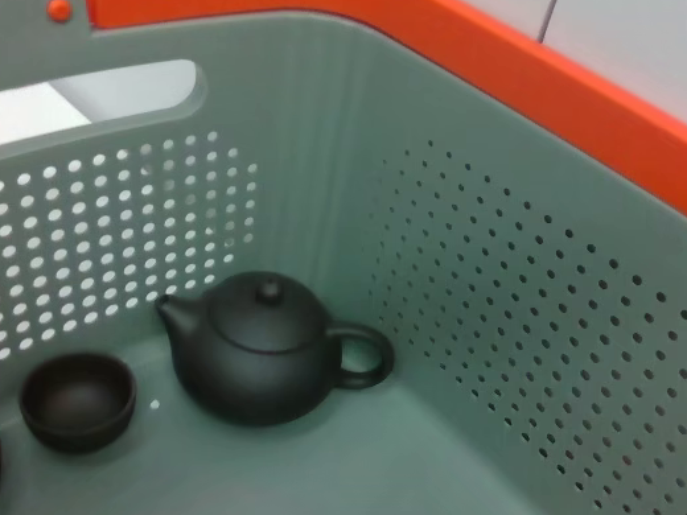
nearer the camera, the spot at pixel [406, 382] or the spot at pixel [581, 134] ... spot at pixel [581, 134]
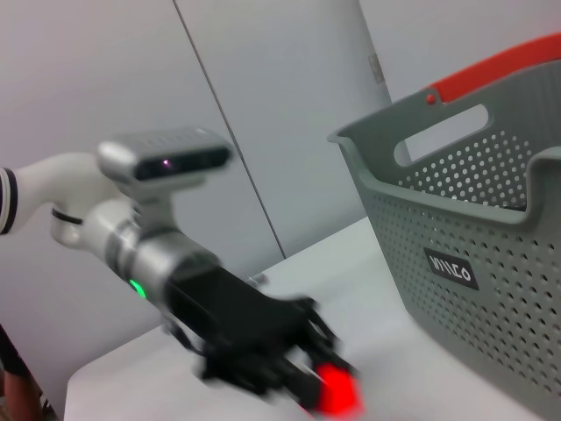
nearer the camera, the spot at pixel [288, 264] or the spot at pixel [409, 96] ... spot at pixel [409, 96]
